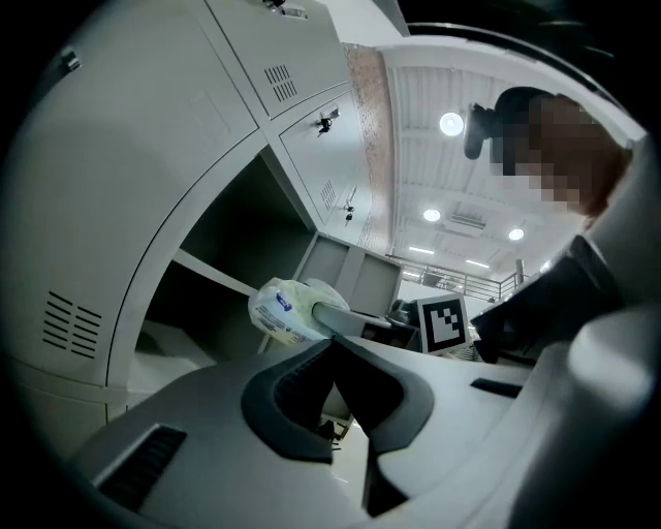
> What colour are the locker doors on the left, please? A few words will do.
Pale grey
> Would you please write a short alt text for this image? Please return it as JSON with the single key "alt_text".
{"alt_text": "Fisheye view from a gripper camera facing a bank of lockers, with a plastic packet near the jaws and a person in a cap at the upper right."}
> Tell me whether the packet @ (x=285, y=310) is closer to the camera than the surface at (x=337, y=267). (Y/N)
Y
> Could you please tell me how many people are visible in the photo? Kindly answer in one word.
One
